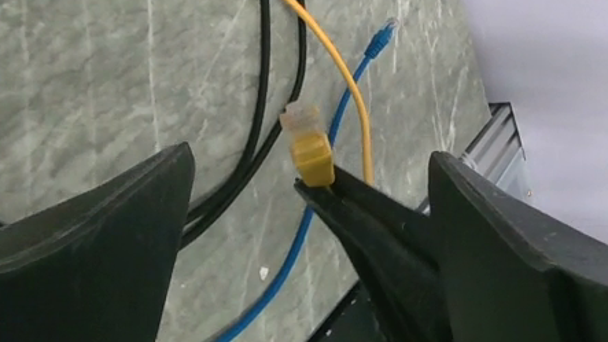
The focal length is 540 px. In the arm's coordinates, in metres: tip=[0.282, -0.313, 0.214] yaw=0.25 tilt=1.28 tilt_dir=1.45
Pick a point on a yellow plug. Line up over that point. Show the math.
Yellow plug: at (310, 147)
Spot straight below the gripper: (22, 180)
Error right in the picture ≈ 0.018 m
Error up in the picture ≈ 0.006 m
Picture right, in the arm's axes = (cos(yaw), sin(yaw)) = (cos(0.25), sin(0.25)) = (0.969, 0.247)
Picture up, in the arm's axes = (-sin(yaw), cos(yaw)) = (-0.247, 0.969)
Move = error right × picture right + error up × picture up = 0.018 × (0.969, 0.247) + 0.006 × (-0.247, 0.969) = (0.016, 0.010) m
Target = tip + move = (0.282, -0.313) + (0.016, 0.010) = (0.298, -0.303) m
Distance to move = √(0.016² + 0.010²) = 0.019 m
Lined up already (within 0.02 m)? 0.019 < 0.02, so yes
